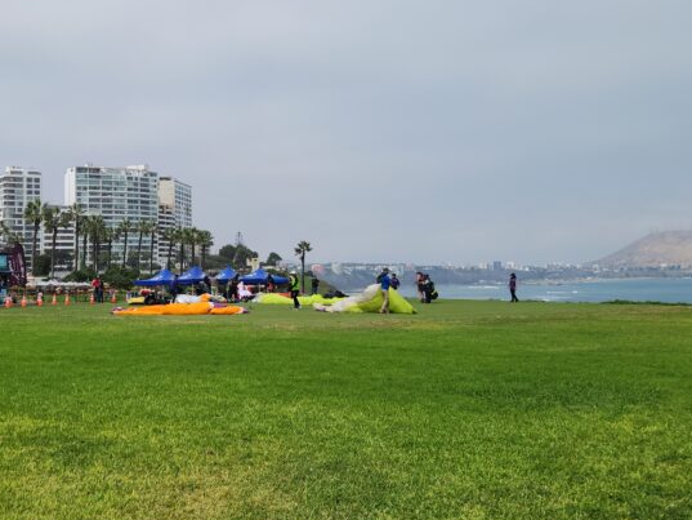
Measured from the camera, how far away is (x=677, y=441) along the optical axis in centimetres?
806

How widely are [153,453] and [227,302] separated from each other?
32761 millimetres

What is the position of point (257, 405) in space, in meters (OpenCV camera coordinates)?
(-1.13, 1.81, 9.65)

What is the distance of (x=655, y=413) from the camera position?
9.54 meters

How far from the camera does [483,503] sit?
5936mm

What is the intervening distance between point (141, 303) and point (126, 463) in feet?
116

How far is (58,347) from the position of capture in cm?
1648

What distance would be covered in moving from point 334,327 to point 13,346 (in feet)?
30.9

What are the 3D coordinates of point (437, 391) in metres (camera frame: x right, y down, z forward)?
(1.20, 1.79, 10.94)

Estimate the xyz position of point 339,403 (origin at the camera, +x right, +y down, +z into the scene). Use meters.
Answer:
(-0.11, 1.81, 9.97)

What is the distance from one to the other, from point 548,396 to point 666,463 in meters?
3.38

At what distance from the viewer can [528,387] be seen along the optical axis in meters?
11.3

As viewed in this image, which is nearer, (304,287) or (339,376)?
(339,376)

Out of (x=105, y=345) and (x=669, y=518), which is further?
(x=105, y=345)

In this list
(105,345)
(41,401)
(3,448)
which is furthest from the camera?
(105,345)

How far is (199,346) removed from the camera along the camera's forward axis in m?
17.0

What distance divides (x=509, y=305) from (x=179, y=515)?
34.1 metres

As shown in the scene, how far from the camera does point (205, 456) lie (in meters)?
7.07

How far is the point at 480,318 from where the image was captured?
90.0 feet

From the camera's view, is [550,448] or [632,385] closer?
[550,448]

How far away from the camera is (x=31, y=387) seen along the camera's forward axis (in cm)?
1079

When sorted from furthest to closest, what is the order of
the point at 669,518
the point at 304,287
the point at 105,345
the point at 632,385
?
the point at 304,287, the point at 105,345, the point at 632,385, the point at 669,518

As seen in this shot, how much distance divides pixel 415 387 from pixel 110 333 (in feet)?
38.9
